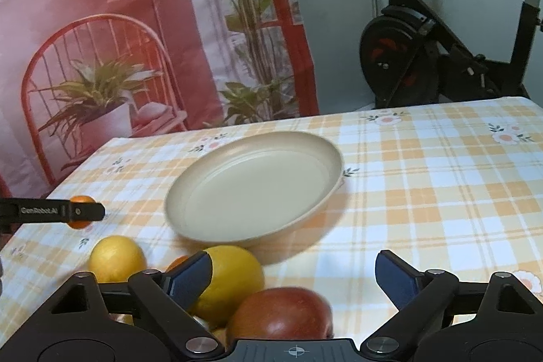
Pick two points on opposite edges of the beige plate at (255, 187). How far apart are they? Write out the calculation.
True size ~ 18.9 cm
Edges: (170, 225), (338, 151)
Apparent size = sqrt((338 - 170)**2 + (225 - 151)**2) = 184 px
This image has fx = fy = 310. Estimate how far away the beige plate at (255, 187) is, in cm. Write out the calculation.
Distance = focal length * true size / apparent size = 310 * 18.9 / 184 = 31.8 cm
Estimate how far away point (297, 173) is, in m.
0.343
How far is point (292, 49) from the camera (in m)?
0.965
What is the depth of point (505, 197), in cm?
24.1
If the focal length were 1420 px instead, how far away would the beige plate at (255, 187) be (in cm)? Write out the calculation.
Distance = focal length * true size / apparent size = 1420 * 18.9 / 184 = 145.9 cm
